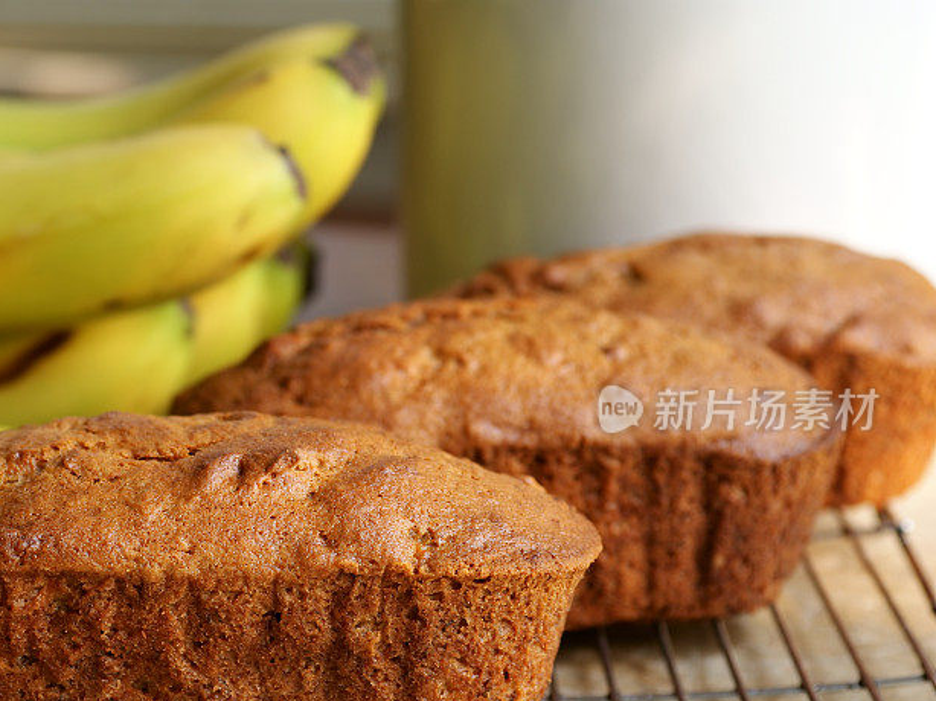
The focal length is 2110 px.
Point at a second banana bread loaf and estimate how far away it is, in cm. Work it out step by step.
Position in the image: (560, 441)
Endpoints: (281, 336), (811, 518)
Apparent span = sqrt((811 - 281)^2 + (518 - 336)^2) = 560 px
Actual span: about 10.2 cm
Distance = focal length * actual span / apparent span = 2110 * 10.2 / 560 = 38.4 cm
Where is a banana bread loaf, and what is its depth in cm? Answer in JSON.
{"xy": [192, 604], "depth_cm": 33.2}
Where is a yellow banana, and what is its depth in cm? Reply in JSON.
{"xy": [258, 99], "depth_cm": 44.5}
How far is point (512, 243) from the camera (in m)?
0.511
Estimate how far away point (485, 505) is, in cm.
33.8
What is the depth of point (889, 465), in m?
0.435
